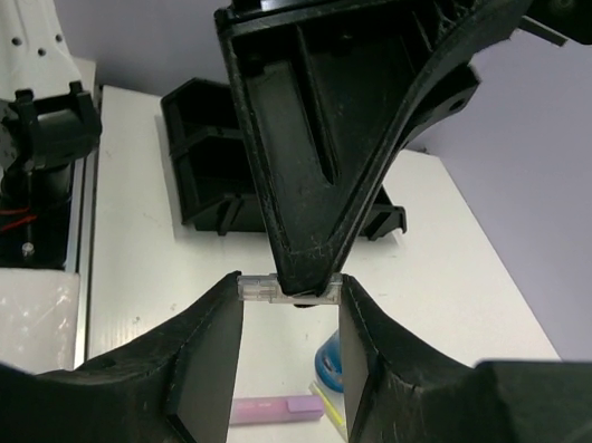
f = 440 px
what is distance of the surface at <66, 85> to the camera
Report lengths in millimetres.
403 millimetres
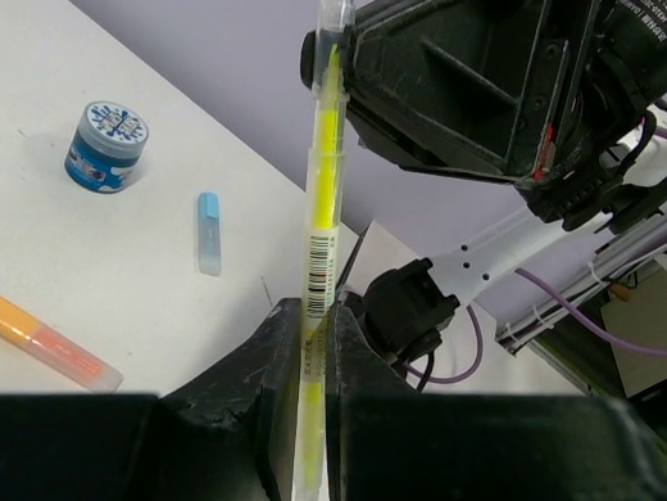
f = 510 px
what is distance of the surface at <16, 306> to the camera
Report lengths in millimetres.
382 millimetres
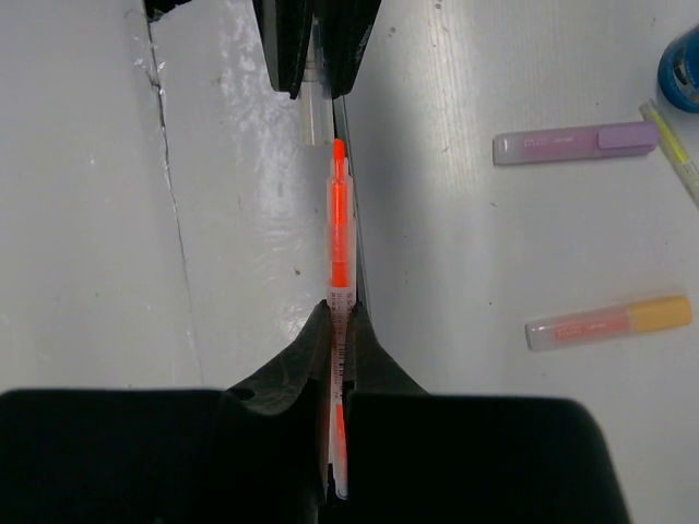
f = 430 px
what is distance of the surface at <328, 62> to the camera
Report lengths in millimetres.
115 millimetres
